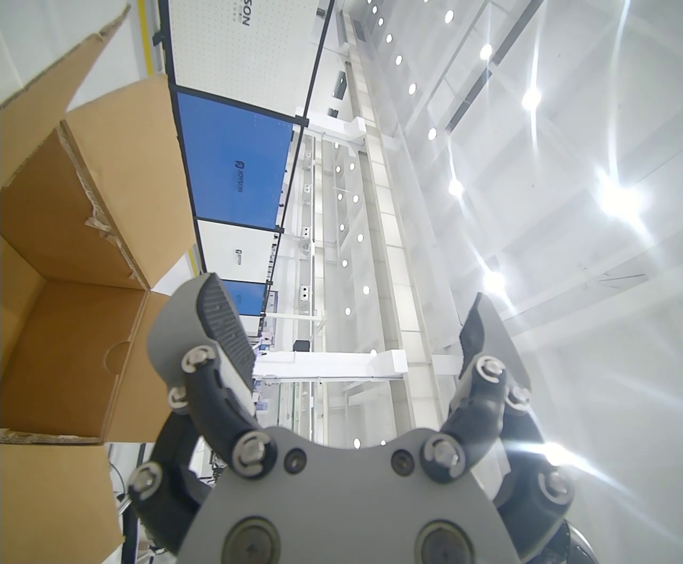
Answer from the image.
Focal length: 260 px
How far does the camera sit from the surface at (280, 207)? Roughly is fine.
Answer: Approx. 2.9 m.
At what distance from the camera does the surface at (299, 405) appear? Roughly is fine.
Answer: Approx. 6.8 m.
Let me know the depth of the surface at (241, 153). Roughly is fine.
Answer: Approx. 2.3 m.
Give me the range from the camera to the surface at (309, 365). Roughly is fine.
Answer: Approx. 6.0 m.
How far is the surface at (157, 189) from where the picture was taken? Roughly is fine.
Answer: Approx. 0.3 m.
